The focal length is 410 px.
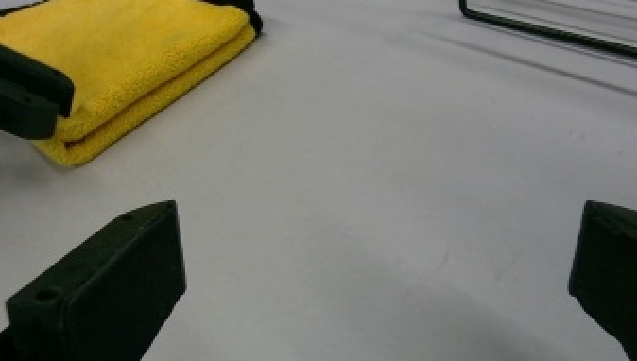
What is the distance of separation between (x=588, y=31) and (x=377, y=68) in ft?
0.366

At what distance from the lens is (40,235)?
7.87 inches

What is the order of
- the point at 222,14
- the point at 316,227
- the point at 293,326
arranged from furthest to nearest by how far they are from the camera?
the point at 222,14, the point at 316,227, the point at 293,326

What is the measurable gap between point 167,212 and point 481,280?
10.5cm

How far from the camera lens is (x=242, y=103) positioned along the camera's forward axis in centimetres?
23.2

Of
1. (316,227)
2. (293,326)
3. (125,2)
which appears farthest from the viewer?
(125,2)

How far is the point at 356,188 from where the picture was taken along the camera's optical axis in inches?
6.90

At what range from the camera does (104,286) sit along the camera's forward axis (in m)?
0.067

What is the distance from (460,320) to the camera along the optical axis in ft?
0.429

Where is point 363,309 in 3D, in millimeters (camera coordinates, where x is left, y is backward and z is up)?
(-16, -141, -44)

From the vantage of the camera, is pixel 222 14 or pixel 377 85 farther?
pixel 222 14

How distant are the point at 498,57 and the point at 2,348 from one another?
22.2cm

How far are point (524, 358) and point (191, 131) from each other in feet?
0.610

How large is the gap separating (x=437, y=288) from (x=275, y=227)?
0.070 meters

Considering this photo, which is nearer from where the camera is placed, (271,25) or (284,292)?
(284,292)

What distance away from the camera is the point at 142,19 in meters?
0.286

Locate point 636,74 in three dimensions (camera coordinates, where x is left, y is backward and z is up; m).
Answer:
(-0.146, -0.181, 0.049)

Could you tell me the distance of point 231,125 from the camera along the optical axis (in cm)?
22.1

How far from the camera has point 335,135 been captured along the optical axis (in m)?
0.199

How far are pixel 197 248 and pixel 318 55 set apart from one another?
5.33 inches

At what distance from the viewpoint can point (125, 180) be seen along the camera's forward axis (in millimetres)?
212

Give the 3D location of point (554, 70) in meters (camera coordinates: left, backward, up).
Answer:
(-0.115, -0.195, 0.053)

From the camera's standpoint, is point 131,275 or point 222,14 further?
point 222,14
